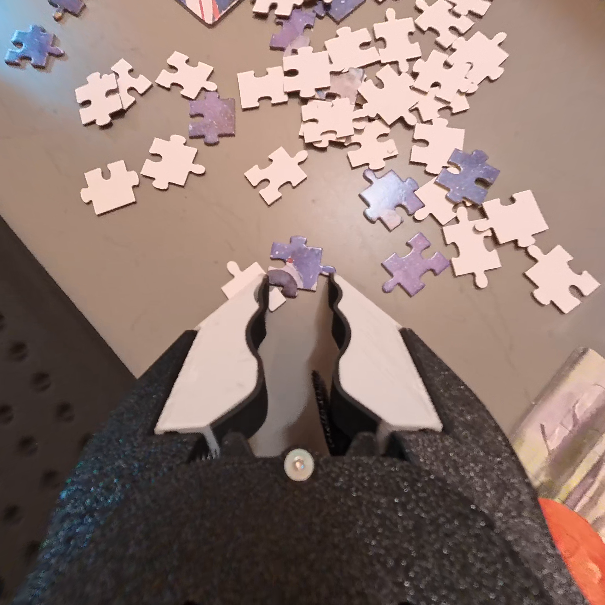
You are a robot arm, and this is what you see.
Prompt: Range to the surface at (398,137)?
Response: 0.167 metres

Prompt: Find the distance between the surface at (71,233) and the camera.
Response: 0.164 metres

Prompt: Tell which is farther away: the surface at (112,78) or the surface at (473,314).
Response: the surface at (112,78)

